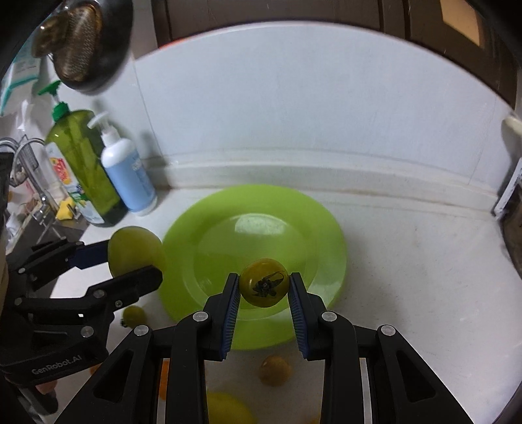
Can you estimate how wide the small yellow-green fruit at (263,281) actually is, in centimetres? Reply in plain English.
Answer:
Width-wise, the small yellow-green fruit at (263,281) comes in at 2.8 centimetres.
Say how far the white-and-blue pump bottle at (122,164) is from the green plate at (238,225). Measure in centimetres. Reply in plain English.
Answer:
In the real scene, the white-and-blue pump bottle at (122,164) and the green plate at (238,225) are separated by 19.7 centimetres, point to point.
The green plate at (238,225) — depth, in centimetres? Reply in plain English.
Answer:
The z-distance from the camera to the green plate at (238,225) is 26.4 centimetres.
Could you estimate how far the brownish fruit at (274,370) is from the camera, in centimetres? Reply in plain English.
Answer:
In this image, the depth of the brownish fruit at (274,370) is roughly 13.1 centimetres.
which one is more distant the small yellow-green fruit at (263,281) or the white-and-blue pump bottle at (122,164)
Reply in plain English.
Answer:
Of the small yellow-green fruit at (263,281) and the white-and-blue pump bottle at (122,164), the more distant from the viewpoint is the white-and-blue pump bottle.
